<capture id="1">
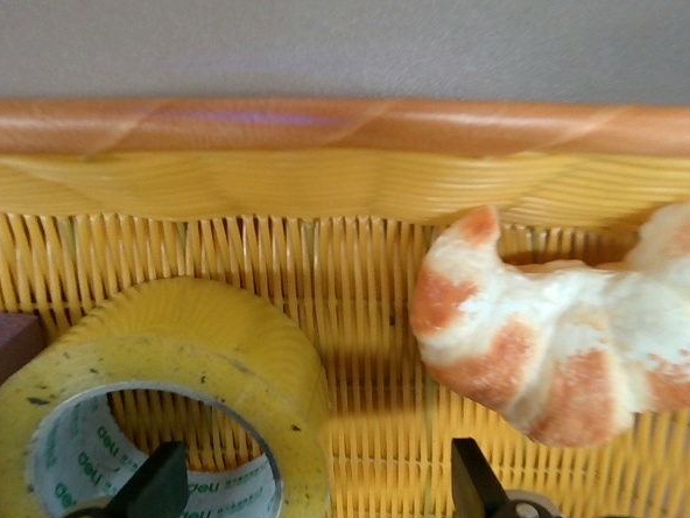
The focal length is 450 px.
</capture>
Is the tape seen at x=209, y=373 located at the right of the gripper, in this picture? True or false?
false
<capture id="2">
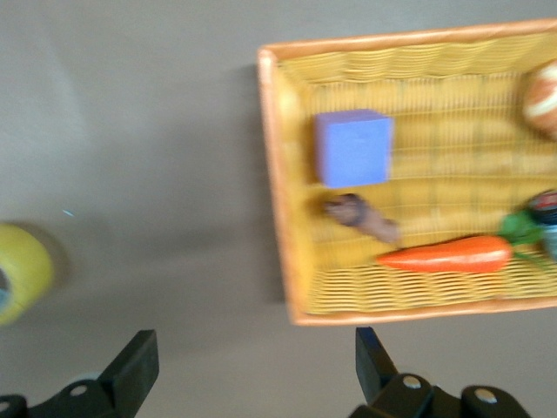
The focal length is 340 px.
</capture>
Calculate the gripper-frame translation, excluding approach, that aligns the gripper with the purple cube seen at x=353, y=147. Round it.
right 8 cm, up 10 cm
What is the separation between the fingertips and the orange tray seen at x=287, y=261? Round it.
18 cm
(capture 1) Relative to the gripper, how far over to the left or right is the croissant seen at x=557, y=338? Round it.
right 7 cm
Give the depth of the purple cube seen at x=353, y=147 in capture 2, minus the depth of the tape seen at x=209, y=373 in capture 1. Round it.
18 cm
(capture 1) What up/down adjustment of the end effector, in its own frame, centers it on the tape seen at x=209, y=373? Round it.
up 4 cm
